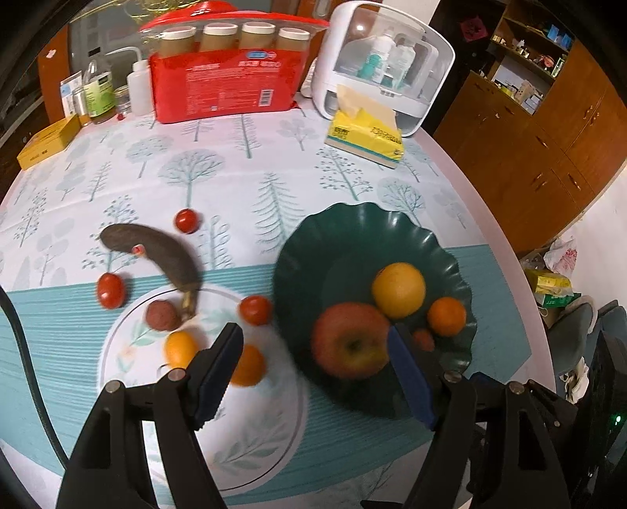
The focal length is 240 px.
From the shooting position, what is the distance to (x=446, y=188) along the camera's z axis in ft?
1.389

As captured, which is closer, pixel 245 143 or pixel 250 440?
pixel 250 440

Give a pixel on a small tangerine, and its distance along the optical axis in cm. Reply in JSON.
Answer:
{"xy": [246, 364], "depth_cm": 16.4}

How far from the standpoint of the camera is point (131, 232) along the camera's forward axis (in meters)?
0.192

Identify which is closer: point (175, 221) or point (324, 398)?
point (324, 398)

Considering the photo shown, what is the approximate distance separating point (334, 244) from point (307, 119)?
0.324 meters

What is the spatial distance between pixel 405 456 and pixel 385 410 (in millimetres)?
74

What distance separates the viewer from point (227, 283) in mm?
227

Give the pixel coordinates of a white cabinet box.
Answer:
(384, 62)

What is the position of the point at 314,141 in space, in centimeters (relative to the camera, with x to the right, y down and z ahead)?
(0.5, -22.1, 38.8)

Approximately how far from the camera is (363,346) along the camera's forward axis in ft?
0.544

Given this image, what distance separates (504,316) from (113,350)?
521 millimetres

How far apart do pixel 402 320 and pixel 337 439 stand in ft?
0.458

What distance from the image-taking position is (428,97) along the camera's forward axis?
1.285 feet

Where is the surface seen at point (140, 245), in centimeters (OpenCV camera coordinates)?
(-16.6, -2.0, 19.0)

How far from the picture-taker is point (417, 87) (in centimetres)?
37.7

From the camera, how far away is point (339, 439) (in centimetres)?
17.5

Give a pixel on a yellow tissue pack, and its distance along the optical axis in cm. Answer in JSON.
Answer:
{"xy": [366, 133], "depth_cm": 35.4}

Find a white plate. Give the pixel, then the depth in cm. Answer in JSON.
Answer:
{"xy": [266, 442], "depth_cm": 16.2}

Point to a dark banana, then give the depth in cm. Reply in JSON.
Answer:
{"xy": [156, 250], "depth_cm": 19.4}

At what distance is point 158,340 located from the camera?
18.1cm

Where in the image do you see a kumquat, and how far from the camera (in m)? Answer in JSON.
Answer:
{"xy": [180, 348], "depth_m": 0.160}

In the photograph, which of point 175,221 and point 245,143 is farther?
point 245,143
